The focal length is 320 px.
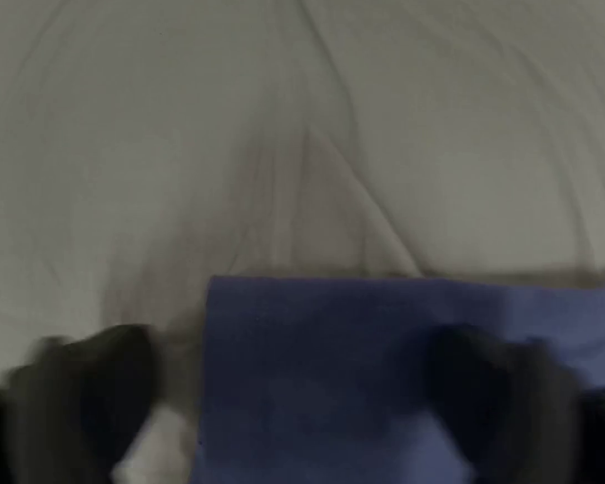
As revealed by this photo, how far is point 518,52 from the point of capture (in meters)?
0.147

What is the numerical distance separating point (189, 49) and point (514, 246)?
0.594 feet

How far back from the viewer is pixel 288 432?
9.4cm

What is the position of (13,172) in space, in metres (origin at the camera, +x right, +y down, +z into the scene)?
(-0.150, -0.028, 0.116)

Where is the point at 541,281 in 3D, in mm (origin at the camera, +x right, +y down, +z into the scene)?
(97, 20, 106)

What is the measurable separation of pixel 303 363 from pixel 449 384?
0.153 ft

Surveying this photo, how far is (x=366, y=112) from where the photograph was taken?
12.6 cm

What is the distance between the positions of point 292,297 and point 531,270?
0.096 metres

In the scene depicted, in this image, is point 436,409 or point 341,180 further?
point 341,180

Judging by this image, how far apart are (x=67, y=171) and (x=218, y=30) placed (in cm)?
10.9

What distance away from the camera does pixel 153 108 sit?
0.126 meters

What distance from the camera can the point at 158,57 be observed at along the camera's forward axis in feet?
0.448

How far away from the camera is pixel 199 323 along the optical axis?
0.102 m

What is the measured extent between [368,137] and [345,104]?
0.020m

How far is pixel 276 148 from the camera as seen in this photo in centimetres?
12.1

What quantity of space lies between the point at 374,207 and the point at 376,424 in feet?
0.253

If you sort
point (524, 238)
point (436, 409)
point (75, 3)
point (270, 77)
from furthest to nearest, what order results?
point (75, 3), point (270, 77), point (524, 238), point (436, 409)

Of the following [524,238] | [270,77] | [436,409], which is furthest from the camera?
[270,77]

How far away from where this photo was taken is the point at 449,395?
8.5 cm

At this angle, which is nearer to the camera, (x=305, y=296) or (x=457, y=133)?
(x=305, y=296)

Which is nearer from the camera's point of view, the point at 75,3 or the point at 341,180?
the point at 341,180

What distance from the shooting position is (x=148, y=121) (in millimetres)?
124

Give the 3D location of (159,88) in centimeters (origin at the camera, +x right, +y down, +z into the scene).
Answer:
(-7.0, -7.2, 13.0)
